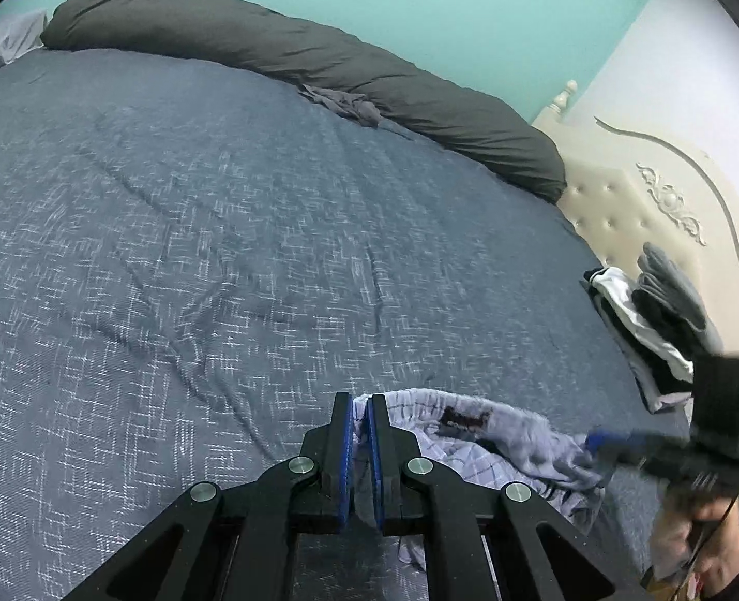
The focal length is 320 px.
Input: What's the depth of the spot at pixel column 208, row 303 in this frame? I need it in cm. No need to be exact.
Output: About 19 centimeters
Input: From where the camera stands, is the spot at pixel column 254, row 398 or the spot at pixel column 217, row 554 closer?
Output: The spot at pixel column 217, row 554
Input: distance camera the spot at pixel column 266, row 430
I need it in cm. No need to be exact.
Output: About 16 centimeters
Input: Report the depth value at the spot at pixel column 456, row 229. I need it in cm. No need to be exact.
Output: About 48 centimeters
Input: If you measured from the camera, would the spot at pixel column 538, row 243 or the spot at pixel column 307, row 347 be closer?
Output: The spot at pixel column 307, row 347
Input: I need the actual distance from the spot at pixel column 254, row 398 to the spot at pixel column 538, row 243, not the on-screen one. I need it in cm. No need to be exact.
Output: About 72 centimeters
